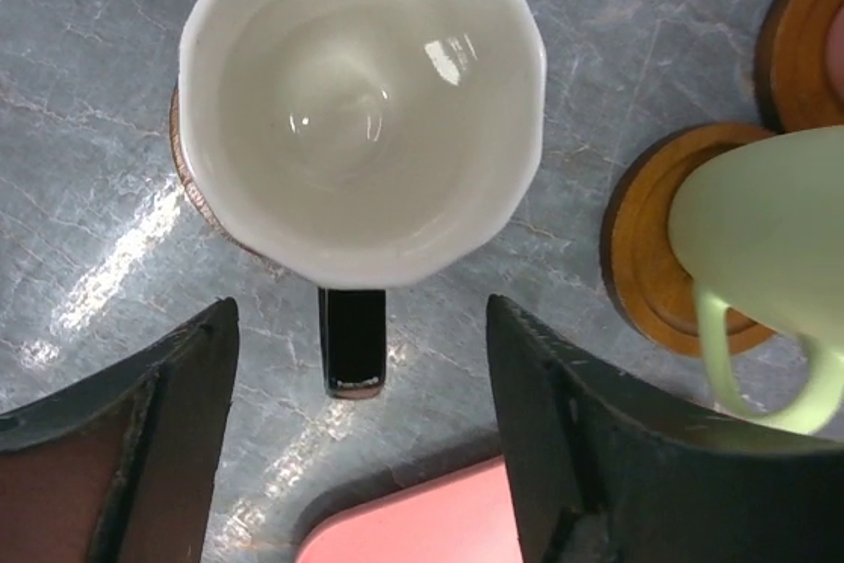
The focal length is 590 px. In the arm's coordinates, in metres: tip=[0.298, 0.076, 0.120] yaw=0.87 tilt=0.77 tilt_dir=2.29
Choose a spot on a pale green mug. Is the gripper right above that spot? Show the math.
Pale green mug: at (758, 215)
Spot straight below the gripper: (325, 259)
Error right in the image ≈ 0.147 m
Error up in the image ≈ 0.022 m
Image right, in the arm's axes = (cos(yaw), sin(yaw)) = (cos(0.87), sin(0.87)) = (0.645, 0.764)
Image up, in the arm's axes = (-sin(yaw), cos(yaw)) = (-0.764, 0.645)
Move = error right × image right + error up × image up = 0.147 × (0.645, 0.764) + 0.022 × (-0.764, 0.645) = (0.078, 0.126) m
Target = tip + move = (0.298, 0.076) + (0.078, 0.126) = (0.376, 0.202) m
Length of the move = √(0.078² + 0.126²) = 0.148 m
Lined up (within 0.02 m)? 0.148 ≥ 0.02, so no
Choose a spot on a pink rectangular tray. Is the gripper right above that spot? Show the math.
Pink rectangular tray: at (439, 541)
Spot straight below the gripper: (325, 259)
Error right in the image ≈ 0.053 m
Error up in the image ≈ -0.136 m
Image right, in the arm's axes = (cos(yaw), sin(yaw)) = (cos(0.87), sin(0.87)) = (0.645, 0.764)
Image up, in the arm's axes = (-sin(yaw), cos(yaw)) = (-0.764, 0.645)
Move = error right × image right + error up × image up = 0.053 × (0.645, 0.764) + (-0.136) × (-0.764, 0.645) = (0.138, -0.047) m
Target = tip + move = (0.298, 0.076) + (0.138, -0.047) = (0.436, 0.029) m
Length of the move = √(0.138² + (-0.047)²) = 0.146 m
Lined up (within 0.02 m)? 0.146 ≥ 0.02, so no
